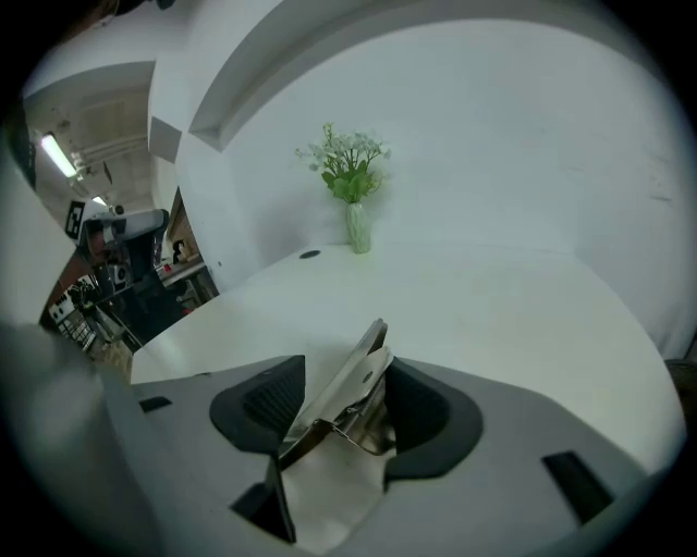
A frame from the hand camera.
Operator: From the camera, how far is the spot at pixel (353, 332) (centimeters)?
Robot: 19.8 cm.
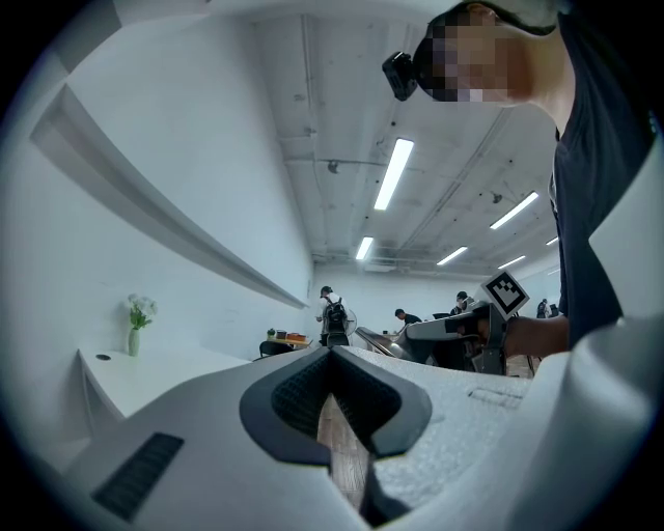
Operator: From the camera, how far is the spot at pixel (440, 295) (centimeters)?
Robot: 478.4 cm.
